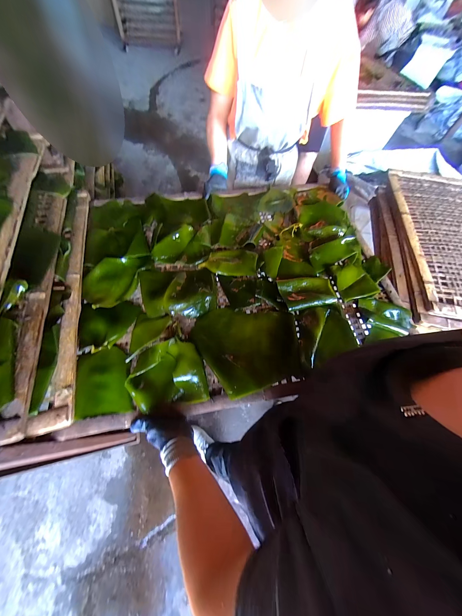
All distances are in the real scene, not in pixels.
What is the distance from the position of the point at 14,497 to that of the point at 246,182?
1922 millimetres

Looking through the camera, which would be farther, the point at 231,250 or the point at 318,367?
the point at 231,250

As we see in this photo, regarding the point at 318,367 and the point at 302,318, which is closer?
the point at 318,367

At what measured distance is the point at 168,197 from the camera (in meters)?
0.860

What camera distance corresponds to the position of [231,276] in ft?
2.184

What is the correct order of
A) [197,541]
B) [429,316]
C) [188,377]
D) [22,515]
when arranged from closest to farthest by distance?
[197,541]
[188,377]
[429,316]
[22,515]

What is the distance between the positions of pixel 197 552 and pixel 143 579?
1.174m

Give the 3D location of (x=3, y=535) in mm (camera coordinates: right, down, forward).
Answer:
(-1071, 1068, 1012)

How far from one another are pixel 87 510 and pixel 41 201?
1378mm

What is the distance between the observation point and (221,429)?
122.9cm

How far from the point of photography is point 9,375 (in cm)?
38.6

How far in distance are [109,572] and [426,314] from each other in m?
1.691

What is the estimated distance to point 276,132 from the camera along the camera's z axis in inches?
31.18

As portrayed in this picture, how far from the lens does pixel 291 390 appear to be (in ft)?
1.778

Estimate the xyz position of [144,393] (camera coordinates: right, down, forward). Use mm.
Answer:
(-209, 204, 517)

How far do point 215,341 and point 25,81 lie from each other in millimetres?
1521

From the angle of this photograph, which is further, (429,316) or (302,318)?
(429,316)

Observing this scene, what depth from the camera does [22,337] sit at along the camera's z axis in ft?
1.416

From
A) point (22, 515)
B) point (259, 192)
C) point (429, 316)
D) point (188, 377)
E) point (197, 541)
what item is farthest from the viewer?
point (22, 515)

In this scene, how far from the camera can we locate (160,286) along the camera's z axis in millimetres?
641

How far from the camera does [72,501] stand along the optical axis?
3.466 ft

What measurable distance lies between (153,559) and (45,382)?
110.7 centimetres

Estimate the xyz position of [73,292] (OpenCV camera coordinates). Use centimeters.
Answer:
(-42.2, -4.1, 57.5)
